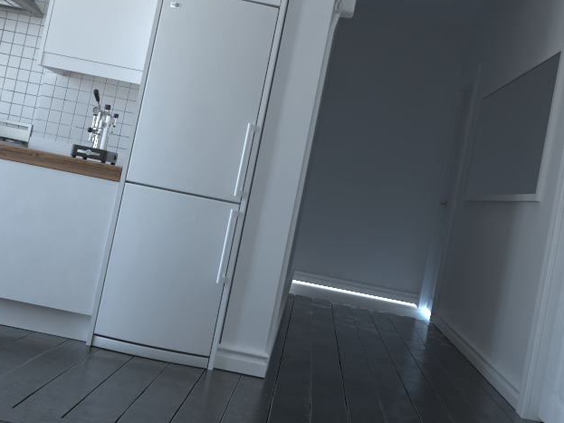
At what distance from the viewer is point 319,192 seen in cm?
878

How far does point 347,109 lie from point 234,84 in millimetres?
4983

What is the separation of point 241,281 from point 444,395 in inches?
51.8

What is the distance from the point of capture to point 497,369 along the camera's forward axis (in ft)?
16.0

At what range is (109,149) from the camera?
465 centimetres

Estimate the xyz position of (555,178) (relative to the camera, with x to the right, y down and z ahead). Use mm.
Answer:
(1533, -183, 4418)

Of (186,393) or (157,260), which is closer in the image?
(186,393)

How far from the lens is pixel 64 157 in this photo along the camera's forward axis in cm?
395

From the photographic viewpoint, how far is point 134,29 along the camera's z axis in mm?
4252

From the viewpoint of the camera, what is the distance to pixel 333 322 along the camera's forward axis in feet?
20.5

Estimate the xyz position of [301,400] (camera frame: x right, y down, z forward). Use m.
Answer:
(0.09, 0.85, 3.68)

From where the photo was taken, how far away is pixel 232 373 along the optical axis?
156 inches

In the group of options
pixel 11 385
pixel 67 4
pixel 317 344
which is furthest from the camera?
pixel 317 344

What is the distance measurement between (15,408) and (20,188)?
1417mm

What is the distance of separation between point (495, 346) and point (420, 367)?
0.50 m

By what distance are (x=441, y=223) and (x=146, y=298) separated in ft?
16.5

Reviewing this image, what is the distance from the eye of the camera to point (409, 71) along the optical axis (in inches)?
343

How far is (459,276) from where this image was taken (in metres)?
6.65

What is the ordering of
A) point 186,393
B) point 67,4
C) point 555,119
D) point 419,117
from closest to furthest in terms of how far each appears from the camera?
point 186,393, point 67,4, point 555,119, point 419,117

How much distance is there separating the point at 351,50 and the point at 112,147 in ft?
15.3

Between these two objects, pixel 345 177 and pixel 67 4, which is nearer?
pixel 67 4

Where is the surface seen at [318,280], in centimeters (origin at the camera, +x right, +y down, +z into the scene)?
(40, 75, 877)

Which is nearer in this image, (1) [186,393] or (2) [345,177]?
(1) [186,393]
